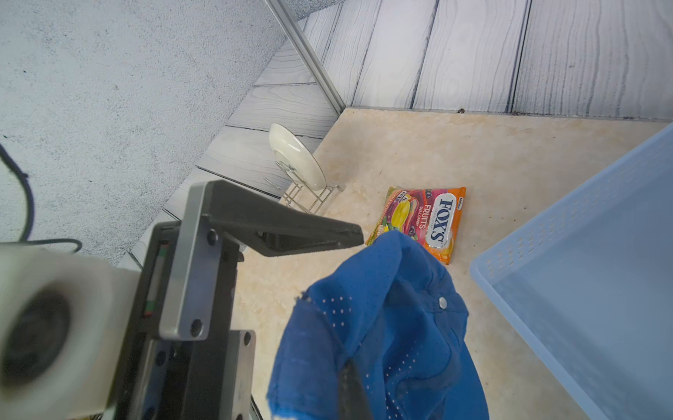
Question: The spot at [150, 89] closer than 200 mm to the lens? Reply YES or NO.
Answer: NO

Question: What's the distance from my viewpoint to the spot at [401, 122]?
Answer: 621 mm

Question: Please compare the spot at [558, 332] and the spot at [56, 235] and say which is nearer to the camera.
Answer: the spot at [558, 332]

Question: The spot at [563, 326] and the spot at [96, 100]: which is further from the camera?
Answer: the spot at [96, 100]

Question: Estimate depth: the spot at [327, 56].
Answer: 694 mm

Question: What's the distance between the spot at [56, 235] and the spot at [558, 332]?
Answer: 878 mm

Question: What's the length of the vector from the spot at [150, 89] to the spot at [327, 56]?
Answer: 429 mm

